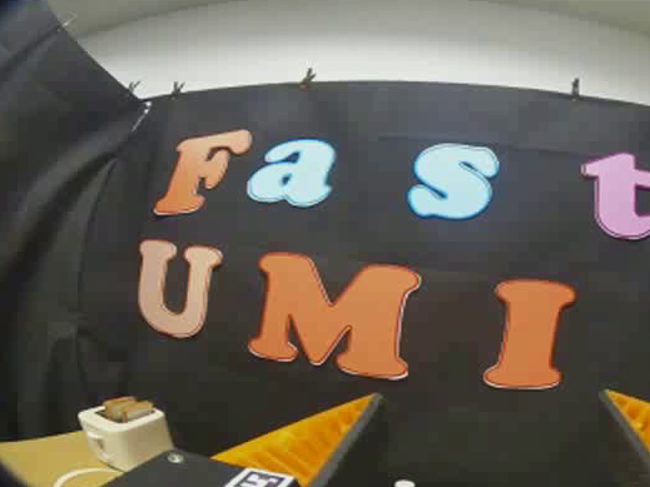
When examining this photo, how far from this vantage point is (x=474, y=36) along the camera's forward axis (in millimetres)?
1462

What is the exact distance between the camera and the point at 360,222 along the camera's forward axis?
0.863 metres

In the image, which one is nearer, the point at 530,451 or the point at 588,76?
the point at 530,451

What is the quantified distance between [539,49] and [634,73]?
0.466m

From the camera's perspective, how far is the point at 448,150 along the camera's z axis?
0.852 metres

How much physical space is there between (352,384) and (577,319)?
47.4 centimetres

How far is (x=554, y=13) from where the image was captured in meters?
1.454

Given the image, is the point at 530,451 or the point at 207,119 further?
the point at 207,119

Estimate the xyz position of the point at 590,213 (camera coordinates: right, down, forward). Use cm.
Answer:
(54.4, -7.9, 72.2)

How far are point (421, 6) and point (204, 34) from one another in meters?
1.038

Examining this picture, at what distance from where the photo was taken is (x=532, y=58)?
1386 mm

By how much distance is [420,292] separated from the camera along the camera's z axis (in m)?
0.777

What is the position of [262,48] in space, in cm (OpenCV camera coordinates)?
(-35.1, -94.6, 160.4)

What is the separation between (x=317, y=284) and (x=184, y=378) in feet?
1.380

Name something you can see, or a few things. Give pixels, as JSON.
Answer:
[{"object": "toaster", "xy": [123, 431]}]

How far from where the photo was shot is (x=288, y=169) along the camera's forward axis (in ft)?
3.151

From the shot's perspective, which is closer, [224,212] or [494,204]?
[494,204]

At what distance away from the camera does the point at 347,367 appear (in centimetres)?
77.9
